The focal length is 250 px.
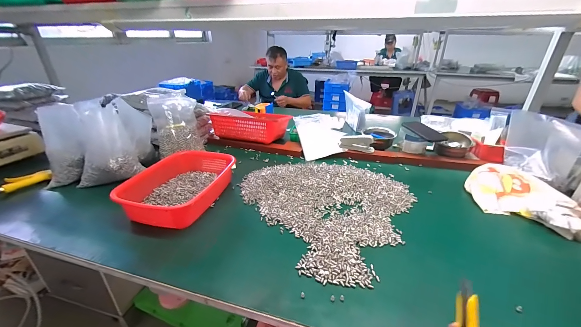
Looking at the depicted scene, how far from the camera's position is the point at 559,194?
59.8 centimetres

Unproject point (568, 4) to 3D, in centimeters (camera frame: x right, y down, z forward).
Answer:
(53.2, -30.3, 47.4)

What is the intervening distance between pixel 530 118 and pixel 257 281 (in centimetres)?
82.6

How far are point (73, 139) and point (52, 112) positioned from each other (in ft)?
0.285

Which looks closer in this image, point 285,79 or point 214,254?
point 214,254

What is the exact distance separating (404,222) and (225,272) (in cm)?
40.8

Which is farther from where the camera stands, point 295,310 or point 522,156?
point 522,156

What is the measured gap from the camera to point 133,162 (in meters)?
0.765

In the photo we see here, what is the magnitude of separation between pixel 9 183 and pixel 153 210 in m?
0.612

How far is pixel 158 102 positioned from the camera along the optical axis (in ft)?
2.891

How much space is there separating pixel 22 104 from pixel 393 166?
1.575m

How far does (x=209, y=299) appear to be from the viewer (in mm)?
418

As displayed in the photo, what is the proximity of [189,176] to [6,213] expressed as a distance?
61.5 cm

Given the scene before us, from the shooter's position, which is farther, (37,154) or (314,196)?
(37,154)

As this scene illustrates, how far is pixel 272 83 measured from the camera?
225.9 cm

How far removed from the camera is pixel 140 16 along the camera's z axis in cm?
89.7

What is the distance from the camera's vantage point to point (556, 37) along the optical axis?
2.389ft

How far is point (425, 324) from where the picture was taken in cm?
37.6

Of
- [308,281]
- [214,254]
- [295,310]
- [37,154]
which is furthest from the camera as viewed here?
[37,154]

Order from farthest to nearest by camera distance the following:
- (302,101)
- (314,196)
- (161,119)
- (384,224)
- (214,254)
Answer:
(302,101)
(161,119)
(314,196)
(384,224)
(214,254)

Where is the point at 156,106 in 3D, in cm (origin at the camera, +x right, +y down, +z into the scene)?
(-46.2, -19.8, 85.7)

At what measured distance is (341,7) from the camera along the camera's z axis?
1.930 ft

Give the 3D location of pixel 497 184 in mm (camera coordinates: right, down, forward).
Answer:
(544, 55, 653)
